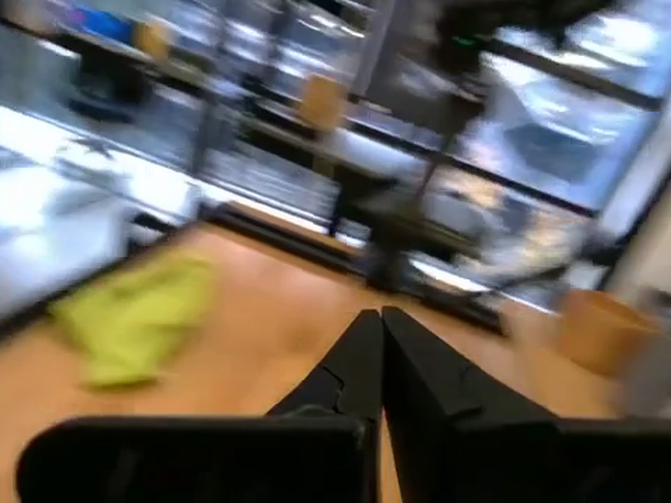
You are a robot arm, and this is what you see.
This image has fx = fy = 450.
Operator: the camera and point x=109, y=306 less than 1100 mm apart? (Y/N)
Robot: Y
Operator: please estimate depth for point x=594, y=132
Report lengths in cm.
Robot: approx. 267.7 cm
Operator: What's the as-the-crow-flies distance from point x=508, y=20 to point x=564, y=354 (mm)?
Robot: approx. 399 mm
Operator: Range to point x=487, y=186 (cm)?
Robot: approx. 287.4 cm
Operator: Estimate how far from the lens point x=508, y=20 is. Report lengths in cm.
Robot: approx. 54.8 cm
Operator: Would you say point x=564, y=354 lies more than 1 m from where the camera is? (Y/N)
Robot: N
